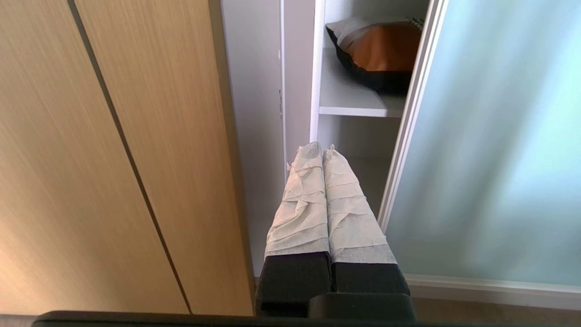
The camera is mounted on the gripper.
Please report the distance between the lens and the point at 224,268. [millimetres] about 629 millimetres
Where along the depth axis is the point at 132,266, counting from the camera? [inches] about 25.1 inches
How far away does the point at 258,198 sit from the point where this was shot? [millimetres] about 649 millimetres
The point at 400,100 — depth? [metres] about 0.660 metres
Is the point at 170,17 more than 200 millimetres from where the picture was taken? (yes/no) yes
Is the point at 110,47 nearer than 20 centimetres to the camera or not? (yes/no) no
